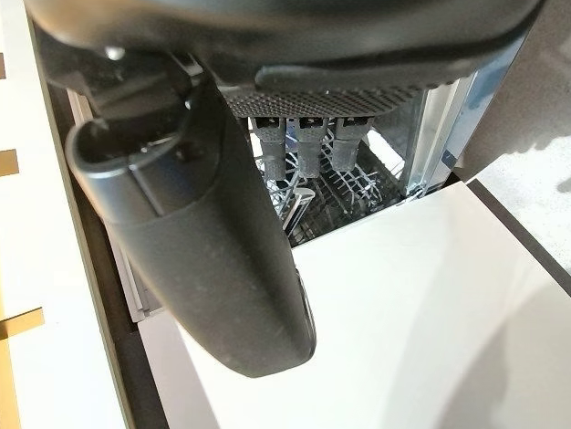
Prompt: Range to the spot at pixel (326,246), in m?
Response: Close to 0.493 metres.

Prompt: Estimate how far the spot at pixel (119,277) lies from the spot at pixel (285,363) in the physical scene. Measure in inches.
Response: Somewhere around 12.8 inches.

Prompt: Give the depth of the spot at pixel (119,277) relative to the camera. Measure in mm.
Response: Somewhere near 338 millimetres.

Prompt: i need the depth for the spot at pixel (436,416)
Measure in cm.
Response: Somewhere near 36.4 centimetres.

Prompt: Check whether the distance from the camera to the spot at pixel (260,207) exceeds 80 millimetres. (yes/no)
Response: no

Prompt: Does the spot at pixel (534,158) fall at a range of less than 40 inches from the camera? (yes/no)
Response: yes

